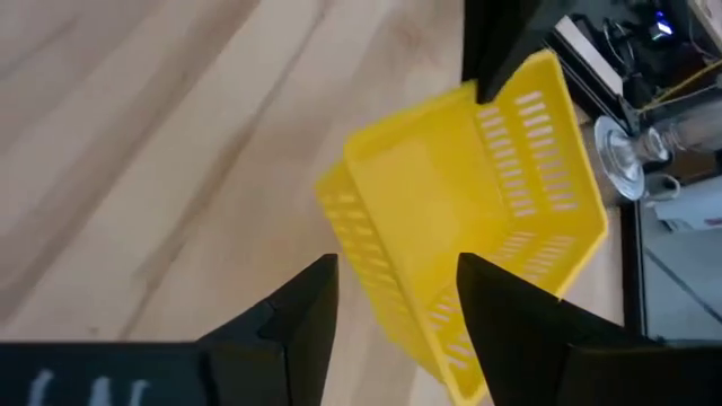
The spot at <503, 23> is 17.1cm above the table.
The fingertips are 14.6cm off the table.
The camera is 23.4cm above the table.
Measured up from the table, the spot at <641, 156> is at 5.8cm.
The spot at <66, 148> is 0.0cm above the table.
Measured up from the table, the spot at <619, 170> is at 3.6cm.
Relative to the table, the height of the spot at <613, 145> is 3.9cm.
